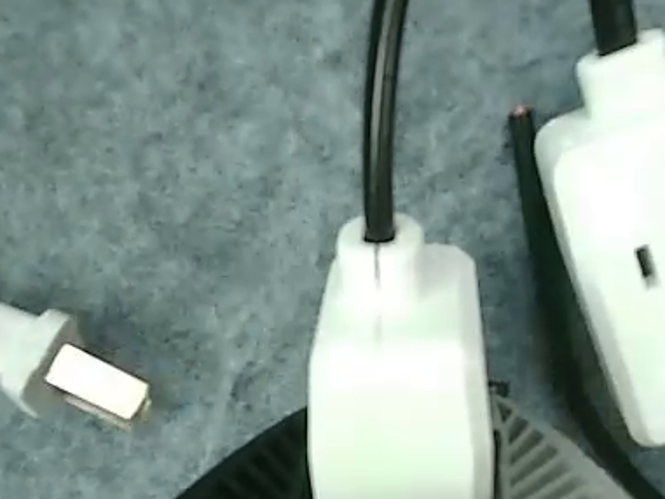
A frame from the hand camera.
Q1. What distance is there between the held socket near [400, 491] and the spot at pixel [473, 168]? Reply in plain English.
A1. Just about 50 mm.

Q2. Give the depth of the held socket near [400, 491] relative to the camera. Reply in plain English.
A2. It's 99 mm away.

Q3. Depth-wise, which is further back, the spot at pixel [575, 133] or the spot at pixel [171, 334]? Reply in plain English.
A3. The spot at pixel [171, 334] is the more distant one.

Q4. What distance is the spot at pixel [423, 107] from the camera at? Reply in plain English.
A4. 117 mm from the camera.

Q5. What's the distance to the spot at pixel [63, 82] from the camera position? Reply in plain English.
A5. It's 122 mm away.

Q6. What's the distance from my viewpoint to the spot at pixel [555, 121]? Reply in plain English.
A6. The camera is 108 mm from the spot at pixel [555, 121].

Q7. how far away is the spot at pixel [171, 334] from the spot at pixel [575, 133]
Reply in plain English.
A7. Approximately 74 mm.

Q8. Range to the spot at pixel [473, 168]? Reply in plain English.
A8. That's 120 mm.

